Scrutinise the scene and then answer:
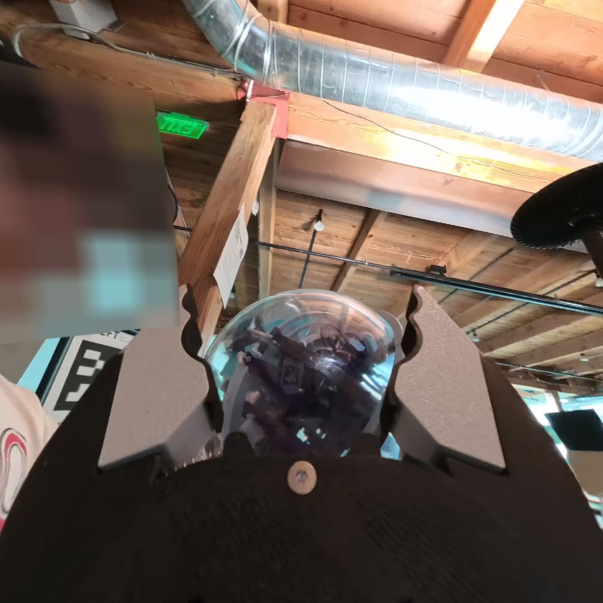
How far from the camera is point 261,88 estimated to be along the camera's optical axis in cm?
166.6

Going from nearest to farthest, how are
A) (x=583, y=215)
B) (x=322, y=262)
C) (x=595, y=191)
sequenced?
1. (x=595, y=191)
2. (x=583, y=215)
3. (x=322, y=262)

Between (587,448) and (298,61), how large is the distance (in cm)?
270.6

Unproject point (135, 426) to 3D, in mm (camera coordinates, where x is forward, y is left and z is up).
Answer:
(62, 41, -31)

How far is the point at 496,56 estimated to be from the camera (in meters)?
1.75

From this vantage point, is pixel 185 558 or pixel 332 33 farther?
pixel 332 33

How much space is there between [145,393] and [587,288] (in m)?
5.48

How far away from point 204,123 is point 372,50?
4.250ft

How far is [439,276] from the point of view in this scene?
3244 millimetres

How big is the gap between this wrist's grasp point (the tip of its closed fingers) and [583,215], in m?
1.38

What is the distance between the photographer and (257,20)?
4.040ft

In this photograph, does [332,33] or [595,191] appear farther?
[332,33]

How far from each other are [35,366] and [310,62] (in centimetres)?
169.4

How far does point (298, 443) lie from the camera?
130mm

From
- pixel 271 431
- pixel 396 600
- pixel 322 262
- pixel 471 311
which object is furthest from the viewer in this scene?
pixel 471 311

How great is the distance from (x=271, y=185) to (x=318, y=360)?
106.97 inches

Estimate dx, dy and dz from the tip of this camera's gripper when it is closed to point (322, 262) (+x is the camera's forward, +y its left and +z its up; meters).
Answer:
(3.806, -0.322, 0.597)

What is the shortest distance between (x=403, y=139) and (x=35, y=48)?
2.40 m

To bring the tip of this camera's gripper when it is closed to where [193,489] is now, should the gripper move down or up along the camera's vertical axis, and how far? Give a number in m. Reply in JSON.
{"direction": "down", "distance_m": 0.050}

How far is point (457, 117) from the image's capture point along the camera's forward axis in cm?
140.5

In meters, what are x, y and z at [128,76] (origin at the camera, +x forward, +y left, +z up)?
(1.637, 1.117, 1.454)

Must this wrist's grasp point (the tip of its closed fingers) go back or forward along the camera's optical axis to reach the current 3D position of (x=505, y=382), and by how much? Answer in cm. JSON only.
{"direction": "back", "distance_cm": 7.9}

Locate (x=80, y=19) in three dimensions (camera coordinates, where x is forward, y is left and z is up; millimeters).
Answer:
(1572, 1373, 1754)

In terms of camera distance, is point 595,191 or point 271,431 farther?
point 595,191

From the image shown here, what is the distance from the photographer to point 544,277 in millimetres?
3342

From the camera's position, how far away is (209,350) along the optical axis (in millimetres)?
167

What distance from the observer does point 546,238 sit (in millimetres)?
1082
